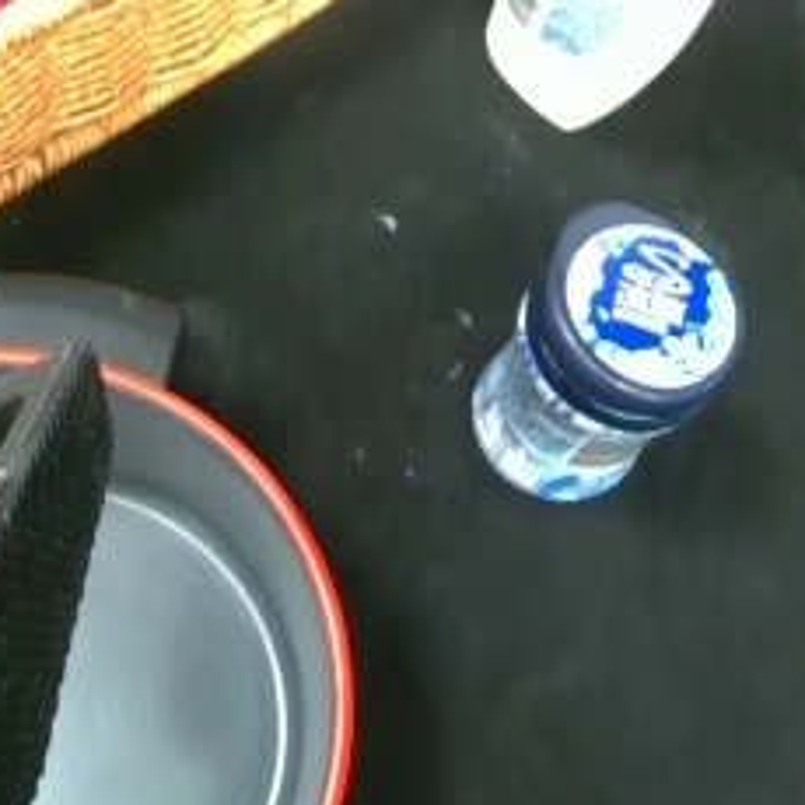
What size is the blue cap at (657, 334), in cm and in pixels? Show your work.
Actual span ≈ 4.5 cm
Edges: (545, 274), (727, 371)
Span in the image = sqrt((727 - 545)^2 + (371 - 274)^2) = 206 px
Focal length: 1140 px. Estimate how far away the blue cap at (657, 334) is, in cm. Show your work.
Distance = focal length * actual span / span in the image = 1140 * 4.5 / 206 = 24.9 cm
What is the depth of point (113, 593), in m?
0.282
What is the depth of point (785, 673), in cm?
30.8
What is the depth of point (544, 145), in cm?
35.4
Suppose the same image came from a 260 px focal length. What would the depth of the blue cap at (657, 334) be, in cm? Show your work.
Distance = focal length * actual span / span in the image = 260 * 4.5 / 206 = 5.7 cm
